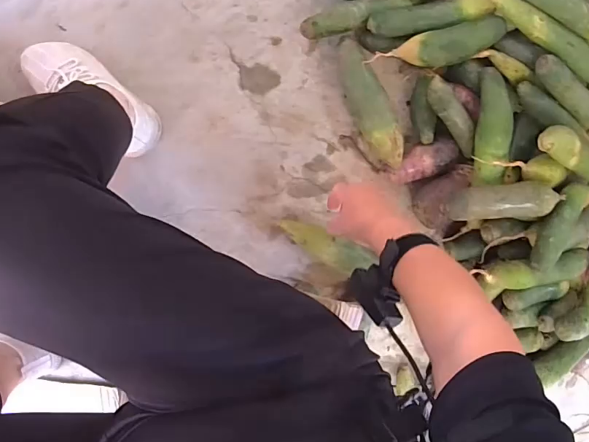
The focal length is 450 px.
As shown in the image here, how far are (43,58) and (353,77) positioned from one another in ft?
1.442

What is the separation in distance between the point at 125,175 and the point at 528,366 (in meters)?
0.554

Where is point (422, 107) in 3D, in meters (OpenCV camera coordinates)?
(0.198, -0.174, 0.654)

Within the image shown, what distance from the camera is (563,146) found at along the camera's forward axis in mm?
543

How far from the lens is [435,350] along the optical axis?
1.145ft

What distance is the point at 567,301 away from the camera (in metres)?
0.695

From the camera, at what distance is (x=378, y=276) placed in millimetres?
448

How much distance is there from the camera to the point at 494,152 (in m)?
0.600

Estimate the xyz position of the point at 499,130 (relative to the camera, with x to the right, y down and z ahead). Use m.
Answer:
(0.297, -0.134, 0.591)

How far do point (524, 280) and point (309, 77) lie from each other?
44.2cm

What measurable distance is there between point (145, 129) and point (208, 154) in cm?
10.8

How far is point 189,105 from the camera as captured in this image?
24.94 inches

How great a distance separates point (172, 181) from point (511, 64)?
543 mm

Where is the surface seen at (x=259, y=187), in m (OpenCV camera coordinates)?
(-0.051, -0.051, 0.669)

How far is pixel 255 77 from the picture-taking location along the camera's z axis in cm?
64.6

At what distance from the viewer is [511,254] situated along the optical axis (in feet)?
2.265

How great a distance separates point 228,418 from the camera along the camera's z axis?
0.304 m
